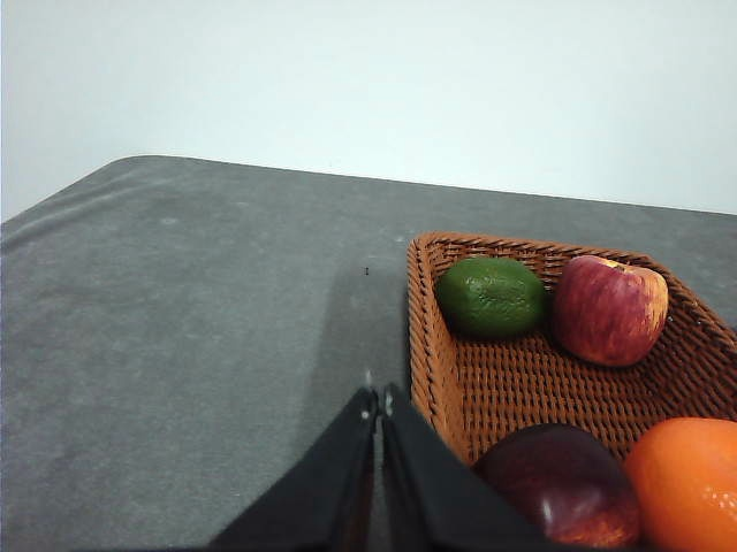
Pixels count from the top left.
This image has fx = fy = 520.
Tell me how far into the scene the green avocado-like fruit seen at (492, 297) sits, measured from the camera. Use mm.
By my estimate, the green avocado-like fruit seen at (492, 297) is 351 mm from the camera.
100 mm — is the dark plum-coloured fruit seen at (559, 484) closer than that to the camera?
No.
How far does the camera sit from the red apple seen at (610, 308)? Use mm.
The red apple seen at (610, 308) has a depth from the camera of 331 mm.
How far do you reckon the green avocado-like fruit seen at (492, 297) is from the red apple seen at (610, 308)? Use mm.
A string stretched from the green avocado-like fruit seen at (492, 297) to the red apple seen at (610, 308) would measure 73 mm.
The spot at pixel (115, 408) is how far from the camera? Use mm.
From the lens, the spot at pixel (115, 408) is about 296 mm away.
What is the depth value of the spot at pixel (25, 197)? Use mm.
The camera's distance to the spot at pixel (25, 197) comes out to 754 mm.
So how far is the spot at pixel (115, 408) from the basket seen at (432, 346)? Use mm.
The straight-line distance between the spot at pixel (115, 408) and the basket seen at (432, 346) is 182 mm.
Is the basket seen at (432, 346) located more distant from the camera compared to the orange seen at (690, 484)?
Yes.
